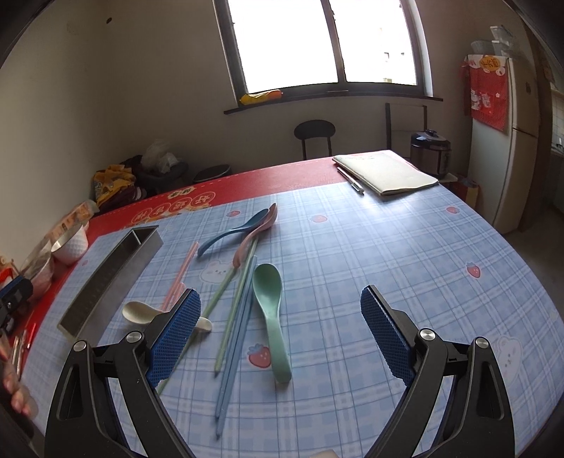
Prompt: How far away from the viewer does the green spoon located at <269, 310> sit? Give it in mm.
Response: 224 mm

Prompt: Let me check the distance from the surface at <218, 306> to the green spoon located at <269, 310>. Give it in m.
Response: 0.076 m

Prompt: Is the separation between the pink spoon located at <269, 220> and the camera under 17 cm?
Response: no

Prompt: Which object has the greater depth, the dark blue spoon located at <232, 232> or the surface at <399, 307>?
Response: the dark blue spoon located at <232, 232>

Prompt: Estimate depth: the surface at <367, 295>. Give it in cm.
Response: 9.9 cm

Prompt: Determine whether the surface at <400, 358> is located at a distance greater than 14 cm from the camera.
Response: no

